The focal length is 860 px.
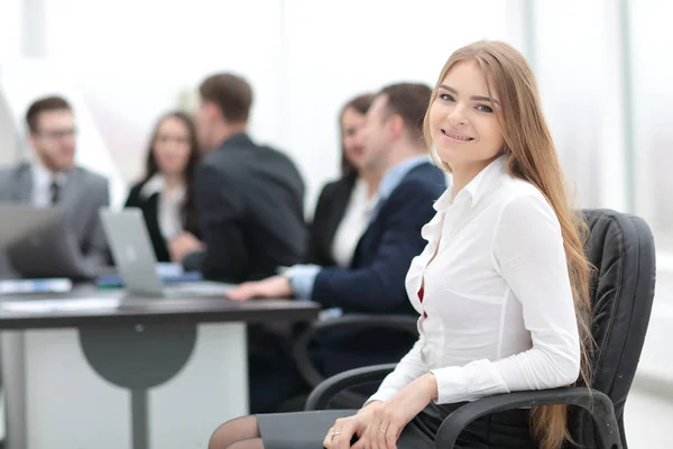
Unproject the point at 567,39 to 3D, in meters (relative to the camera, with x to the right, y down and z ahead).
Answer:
(1.17, -0.94, 4.41)

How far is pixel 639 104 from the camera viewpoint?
3.62 metres

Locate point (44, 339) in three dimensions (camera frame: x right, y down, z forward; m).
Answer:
(-0.86, 0.34, 2.53)

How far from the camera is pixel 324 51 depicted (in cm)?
627

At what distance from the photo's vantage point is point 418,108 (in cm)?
265

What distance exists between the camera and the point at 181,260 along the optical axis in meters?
4.00

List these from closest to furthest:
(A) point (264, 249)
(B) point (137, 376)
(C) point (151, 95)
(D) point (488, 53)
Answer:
(D) point (488, 53), (B) point (137, 376), (A) point (264, 249), (C) point (151, 95)

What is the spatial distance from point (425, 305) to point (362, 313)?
1012 mm

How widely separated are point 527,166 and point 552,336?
0.31 meters

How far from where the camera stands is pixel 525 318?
57.6 inches

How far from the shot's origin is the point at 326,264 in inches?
138

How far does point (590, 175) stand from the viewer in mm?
4066

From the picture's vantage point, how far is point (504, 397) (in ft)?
4.72

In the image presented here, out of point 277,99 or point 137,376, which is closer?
point 137,376

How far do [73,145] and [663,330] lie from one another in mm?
3017

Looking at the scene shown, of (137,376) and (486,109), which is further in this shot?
(137,376)

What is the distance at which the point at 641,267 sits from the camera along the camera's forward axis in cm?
161

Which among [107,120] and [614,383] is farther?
[107,120]

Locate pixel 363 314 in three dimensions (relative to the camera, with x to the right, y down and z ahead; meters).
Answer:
(0.08, 0.27, 2.54)

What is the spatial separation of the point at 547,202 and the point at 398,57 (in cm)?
448

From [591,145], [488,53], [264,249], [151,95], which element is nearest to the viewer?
[488,53]

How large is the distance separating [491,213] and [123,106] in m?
5.32

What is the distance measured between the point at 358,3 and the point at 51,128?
2.53 metres
